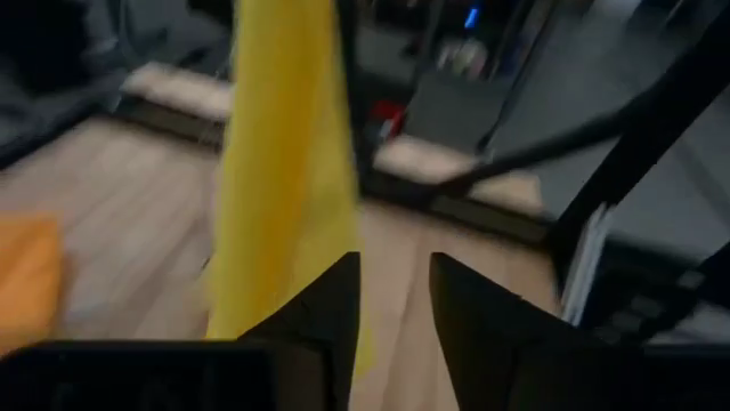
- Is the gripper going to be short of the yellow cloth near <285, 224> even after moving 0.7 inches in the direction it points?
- Yes
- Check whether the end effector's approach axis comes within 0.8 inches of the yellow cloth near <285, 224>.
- No
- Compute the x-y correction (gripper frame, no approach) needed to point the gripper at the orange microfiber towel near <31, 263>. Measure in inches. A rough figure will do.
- In gripper coordinates, pointing the fingers straight at the orange microfiber towel near <31, 263> calls for a shift of 13 inches to the left and 4 inches down.
